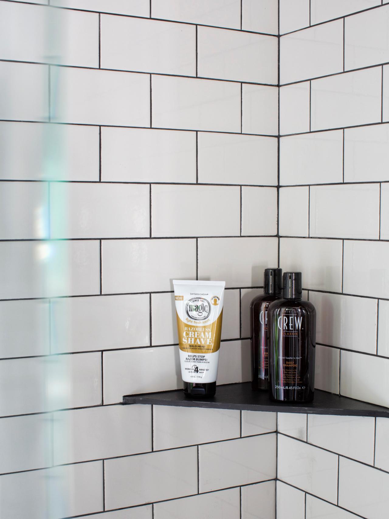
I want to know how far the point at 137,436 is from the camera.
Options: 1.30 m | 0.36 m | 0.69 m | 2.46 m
1.30 m
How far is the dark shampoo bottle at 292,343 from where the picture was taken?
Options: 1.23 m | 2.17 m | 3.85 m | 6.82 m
1.23 m
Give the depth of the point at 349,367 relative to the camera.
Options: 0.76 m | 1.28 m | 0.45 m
1.28 m
